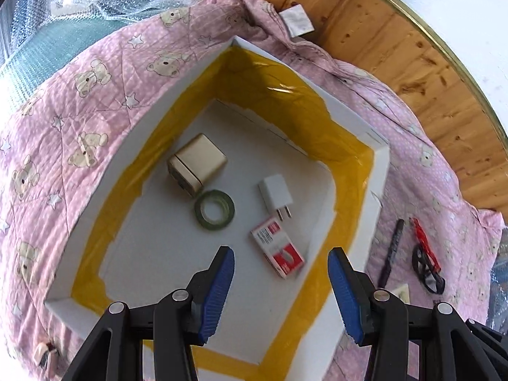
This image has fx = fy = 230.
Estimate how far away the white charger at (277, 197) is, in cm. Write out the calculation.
Physical size ≈ 3.4 cm
Edge pixels: (264, 202), (290, 193)
Apparent size = √((290 - 264)² + (202 - 193)²) = 28 px
Depth = focal length × physical size / apparent size = 230 × 3.4 / 28 = 27.9 cm
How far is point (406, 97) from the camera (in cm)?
40.7
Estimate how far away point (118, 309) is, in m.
0.062
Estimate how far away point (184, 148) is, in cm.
22.5
